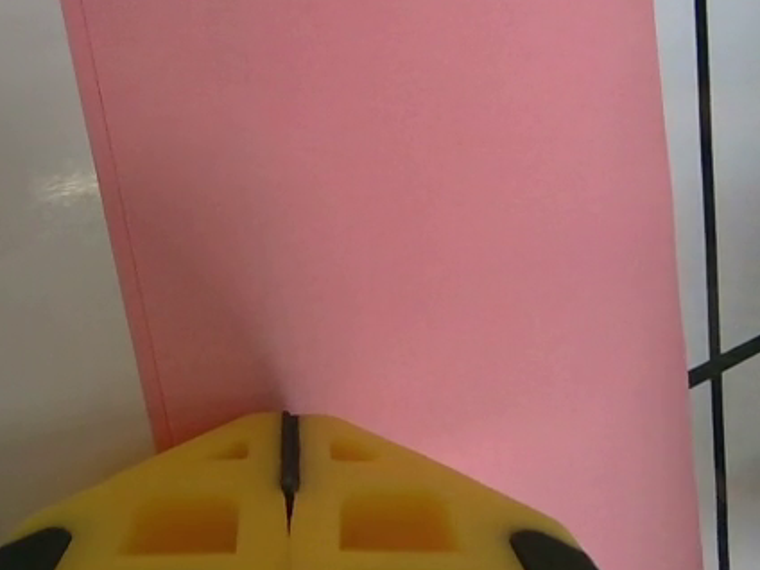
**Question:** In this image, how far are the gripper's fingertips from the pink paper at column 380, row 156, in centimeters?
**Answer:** 4.2 centimetres

